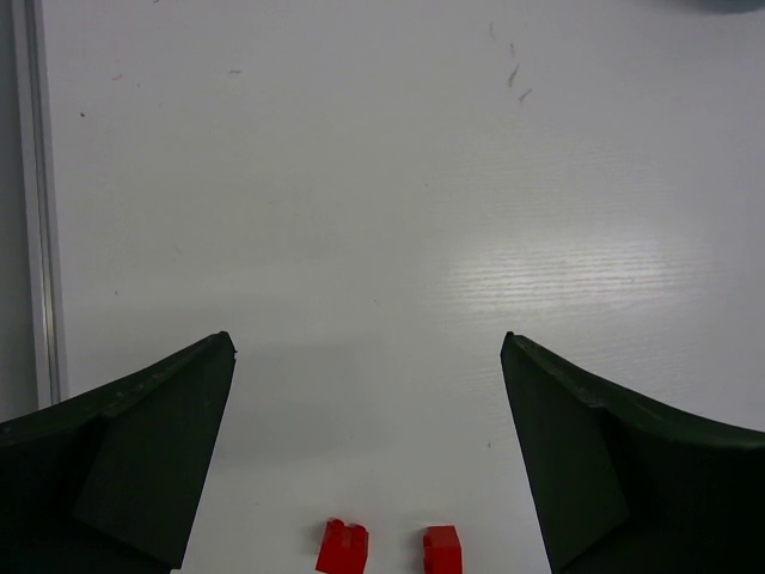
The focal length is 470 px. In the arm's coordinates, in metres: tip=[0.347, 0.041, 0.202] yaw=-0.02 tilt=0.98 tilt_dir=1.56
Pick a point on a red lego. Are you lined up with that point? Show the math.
Red lego: pixel (347, 543)
Where the gripper would land if lowered vertically: (379, 341)
Gap right in the picture ≈ -0.022 m
Gap up in the picture ≈ -0.134 m
Picture right, in the arm's axes = (cos(yaw), sin(yaw)) = (cos(-0.02), sin(-0.02)) = (1.000, -0.020)
Picture up, in the arm's axes = (-sin(yaw), cos(yaw)) = (0.020, 1.000)
Move = gap right × picture right + gap up × picture up = -0.022 × (1.000, -0.020) + (-0.134) × (0.020, 1.000) = (-0.025, -0.134) m
New position = tip + move = (0.347, 0.041) + (-0.025, -0.134) = (0.322, -0.093) m
Length of the move = √((-0.025)² + (-0.134)²) = 0.136 m
Lined up (within 0.02 m)? 0.136 ≥ 0.02, so no
